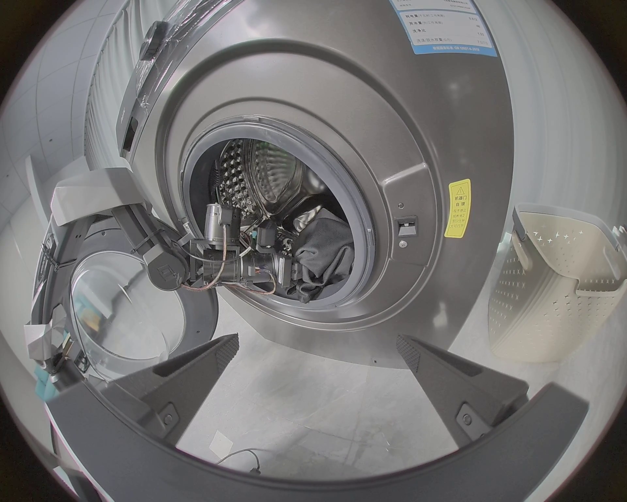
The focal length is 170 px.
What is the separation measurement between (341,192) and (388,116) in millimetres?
75

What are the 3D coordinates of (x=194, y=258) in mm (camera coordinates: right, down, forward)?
(-172, 11, 215)

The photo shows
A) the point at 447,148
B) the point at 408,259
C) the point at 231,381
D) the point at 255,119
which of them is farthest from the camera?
the point at 231,381

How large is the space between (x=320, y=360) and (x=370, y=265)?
46.6 centimetres

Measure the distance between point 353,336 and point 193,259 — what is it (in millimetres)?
323

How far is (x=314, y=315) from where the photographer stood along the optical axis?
32.9 centimetres

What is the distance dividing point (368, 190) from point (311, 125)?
0.246 feet

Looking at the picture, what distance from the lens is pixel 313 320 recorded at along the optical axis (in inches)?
13.53

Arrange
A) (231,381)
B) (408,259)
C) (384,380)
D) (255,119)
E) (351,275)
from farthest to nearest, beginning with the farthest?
(231,381) → (384,380) → (351,275) → (408,259) → (255,119)

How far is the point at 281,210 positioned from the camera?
560mm

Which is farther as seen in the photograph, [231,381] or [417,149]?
[231,381]

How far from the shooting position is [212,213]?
21.5 cm

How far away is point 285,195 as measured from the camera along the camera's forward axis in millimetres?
510

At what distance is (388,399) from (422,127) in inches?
21.93

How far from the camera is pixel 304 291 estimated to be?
30.5 centimetres

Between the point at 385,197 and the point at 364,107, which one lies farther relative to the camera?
the point at 385,197

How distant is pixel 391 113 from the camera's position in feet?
0.309

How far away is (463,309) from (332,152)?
253 millimetres

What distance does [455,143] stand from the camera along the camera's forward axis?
8.6 cm

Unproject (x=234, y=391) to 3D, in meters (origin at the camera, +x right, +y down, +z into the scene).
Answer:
(-0.289, 0.515, 0.479)

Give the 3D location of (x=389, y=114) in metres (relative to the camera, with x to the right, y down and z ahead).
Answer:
(0.055, -0.097, 0.095)

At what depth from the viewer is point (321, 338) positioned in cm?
39.1

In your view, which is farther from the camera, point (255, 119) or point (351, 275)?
point (351, 275)
